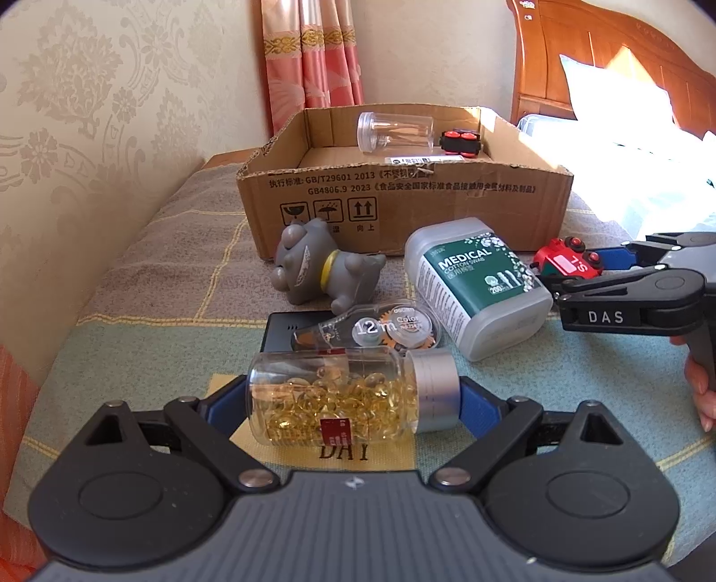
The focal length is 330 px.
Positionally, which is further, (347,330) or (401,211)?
(401,211)

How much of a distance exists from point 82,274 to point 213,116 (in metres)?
0.416

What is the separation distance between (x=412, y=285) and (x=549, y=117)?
1307mm

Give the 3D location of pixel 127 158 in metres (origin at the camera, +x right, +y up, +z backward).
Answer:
(-0.268, 0.168, -0.303)

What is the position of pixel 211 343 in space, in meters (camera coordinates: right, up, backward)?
(-0.097, -0.029, -0.213)

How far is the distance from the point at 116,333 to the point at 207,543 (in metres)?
0.249

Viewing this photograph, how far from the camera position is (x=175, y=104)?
38.3 centimetres

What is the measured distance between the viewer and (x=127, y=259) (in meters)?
0.281

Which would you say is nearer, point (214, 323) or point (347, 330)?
point (347, 330)

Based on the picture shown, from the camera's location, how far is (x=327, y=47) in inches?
31.36

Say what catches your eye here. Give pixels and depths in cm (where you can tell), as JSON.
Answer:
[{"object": "cardboard box", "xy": [402, 197], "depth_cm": 22.3}, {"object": "cotton swab tub", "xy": [479, 286], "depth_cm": 17.4}, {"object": "correction tape dispenser", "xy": [381, 331], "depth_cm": 18.6}, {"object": "small red-wheeled toy", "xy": [461, 143], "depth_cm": 37.1}, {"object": "clear jar", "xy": [396, 132]}, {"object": "clear capsule bottle", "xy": [331, 398]}]

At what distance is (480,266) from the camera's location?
186 mm

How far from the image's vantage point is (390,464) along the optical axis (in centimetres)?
14.9

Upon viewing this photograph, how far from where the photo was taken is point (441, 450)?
15.2cm

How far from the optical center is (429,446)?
6.06 inches

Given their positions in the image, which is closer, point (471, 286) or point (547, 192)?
point (471, 286)

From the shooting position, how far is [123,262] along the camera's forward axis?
27.9cm

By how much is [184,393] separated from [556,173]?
29.7 centimetres
